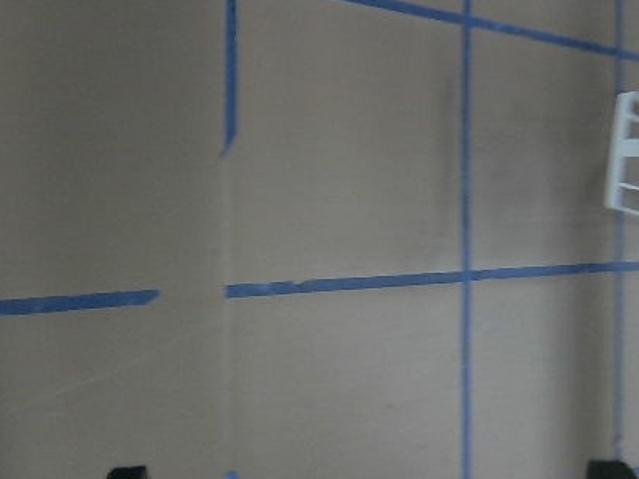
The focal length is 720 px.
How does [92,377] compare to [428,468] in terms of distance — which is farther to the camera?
[428,468]

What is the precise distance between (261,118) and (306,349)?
0.19 metres

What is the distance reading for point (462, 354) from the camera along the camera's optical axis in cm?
68.0

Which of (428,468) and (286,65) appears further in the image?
(428,468)

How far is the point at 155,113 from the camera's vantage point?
1.631 feet

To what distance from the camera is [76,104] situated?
1.531 ft

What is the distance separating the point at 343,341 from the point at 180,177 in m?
0.20

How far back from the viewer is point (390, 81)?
0.61m

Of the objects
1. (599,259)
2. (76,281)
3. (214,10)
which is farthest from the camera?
(599,259)

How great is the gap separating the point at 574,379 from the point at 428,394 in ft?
0.68

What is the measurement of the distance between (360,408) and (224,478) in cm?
13.3

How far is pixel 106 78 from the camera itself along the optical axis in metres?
0.48

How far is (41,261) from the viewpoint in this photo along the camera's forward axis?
460 millimetres

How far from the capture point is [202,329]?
527 millimetres

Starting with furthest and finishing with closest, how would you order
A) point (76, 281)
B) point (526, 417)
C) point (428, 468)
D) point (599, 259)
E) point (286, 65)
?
point (599, 259) → point (526, 417) → point (428, 468) → point (286, 65) → point (76, 281)

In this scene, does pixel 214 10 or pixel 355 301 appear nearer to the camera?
pixel 214 10

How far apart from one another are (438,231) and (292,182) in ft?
0.53

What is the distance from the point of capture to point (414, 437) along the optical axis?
651 millimetres

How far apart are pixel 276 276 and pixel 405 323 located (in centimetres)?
14.1

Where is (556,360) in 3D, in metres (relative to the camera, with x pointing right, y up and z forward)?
(0.246, -0.126, 0.756)

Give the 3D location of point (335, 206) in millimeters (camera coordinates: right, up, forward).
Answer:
(13, 27, 589)

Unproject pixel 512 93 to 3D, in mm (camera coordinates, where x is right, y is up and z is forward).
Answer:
(187, 141, 697)

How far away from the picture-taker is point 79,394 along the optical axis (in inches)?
18.90
